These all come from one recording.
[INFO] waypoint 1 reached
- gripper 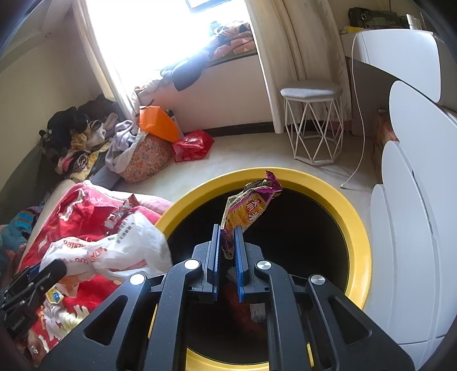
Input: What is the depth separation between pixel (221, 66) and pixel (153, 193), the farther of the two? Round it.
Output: 9 in
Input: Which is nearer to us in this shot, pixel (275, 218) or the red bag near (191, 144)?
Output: pixel (275, 218)
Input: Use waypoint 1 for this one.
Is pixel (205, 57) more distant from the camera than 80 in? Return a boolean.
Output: false
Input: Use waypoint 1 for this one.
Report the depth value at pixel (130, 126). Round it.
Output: 55 in
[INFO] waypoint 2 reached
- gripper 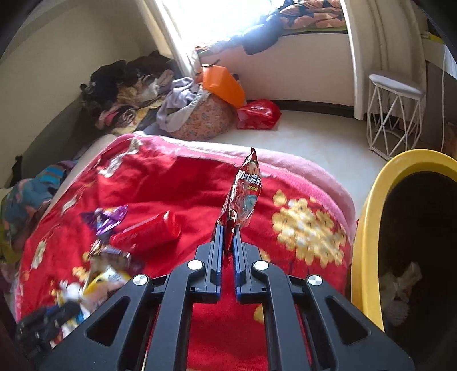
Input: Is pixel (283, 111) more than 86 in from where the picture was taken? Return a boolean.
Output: false
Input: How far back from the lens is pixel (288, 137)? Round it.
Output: 44 in
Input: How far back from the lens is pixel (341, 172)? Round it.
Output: 31 in
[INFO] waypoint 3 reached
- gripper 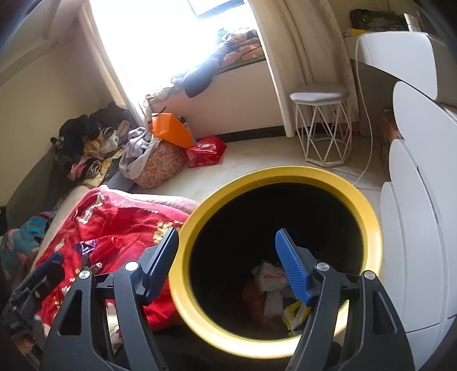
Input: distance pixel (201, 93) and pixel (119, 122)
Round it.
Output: 40 in
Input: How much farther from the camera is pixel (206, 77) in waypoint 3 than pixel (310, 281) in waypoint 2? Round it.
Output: 45 in
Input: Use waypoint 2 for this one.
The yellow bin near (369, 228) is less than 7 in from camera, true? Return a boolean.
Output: true
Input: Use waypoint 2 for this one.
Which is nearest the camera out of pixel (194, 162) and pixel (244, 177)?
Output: pixel (244, 177)
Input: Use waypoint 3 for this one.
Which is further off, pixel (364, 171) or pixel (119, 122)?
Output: pixel (119, 122)
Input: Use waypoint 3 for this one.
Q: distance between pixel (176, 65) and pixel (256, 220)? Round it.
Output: 74 in
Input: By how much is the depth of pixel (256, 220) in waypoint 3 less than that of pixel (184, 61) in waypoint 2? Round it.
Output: 41 in
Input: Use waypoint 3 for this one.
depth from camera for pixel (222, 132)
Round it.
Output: 64 in
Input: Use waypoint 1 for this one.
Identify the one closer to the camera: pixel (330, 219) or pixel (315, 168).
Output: pixel (330, 219)
